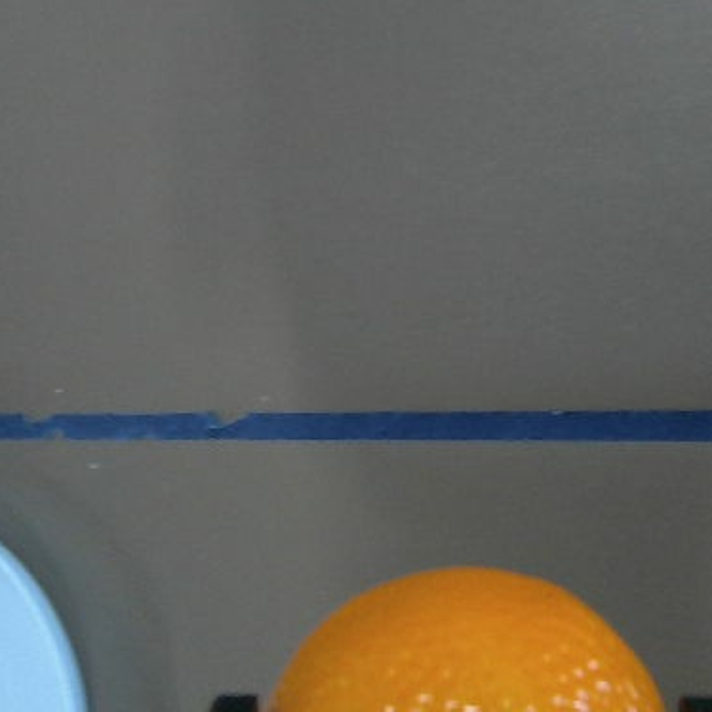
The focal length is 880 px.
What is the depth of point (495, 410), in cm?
29.7
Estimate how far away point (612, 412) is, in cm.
28.8
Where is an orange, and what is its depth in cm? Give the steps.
Position in the image: (442, 640)
Edge pixels: (305, 639), (623, 639)
Size in the image = 623 − 305 = 318 px
True size ≈ 6.5 cm
Distance from the camera = focal length × true size ÷ size in the image = 880 × 6.5 ÷ 318 = 18.0 cm
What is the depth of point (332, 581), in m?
0.303
